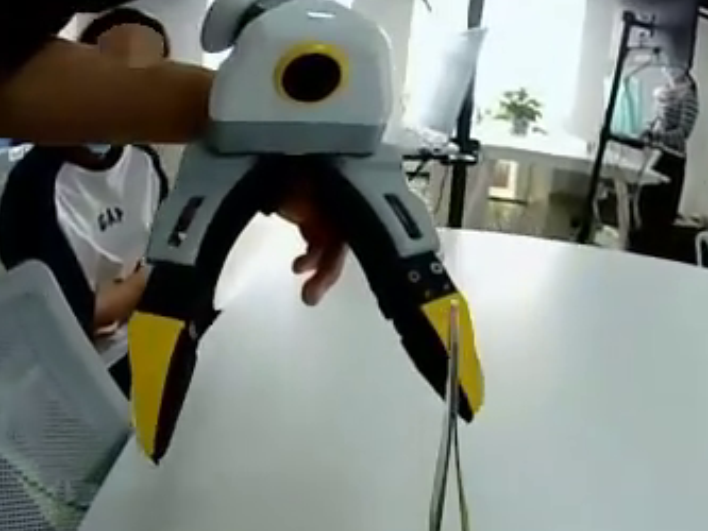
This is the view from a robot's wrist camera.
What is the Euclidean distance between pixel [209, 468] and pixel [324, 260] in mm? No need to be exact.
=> 170 mm
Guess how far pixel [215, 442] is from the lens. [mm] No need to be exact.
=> 304 mm
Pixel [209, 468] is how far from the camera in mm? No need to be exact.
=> 281 mm
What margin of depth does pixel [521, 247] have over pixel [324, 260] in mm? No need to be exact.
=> 441 mm
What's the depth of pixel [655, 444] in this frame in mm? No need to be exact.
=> 274 mm
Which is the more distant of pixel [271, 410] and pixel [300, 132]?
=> Pixel [271, 410]
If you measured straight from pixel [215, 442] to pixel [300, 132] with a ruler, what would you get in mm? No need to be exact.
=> 231 mm
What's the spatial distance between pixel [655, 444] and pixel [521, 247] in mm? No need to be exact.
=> 439 mm
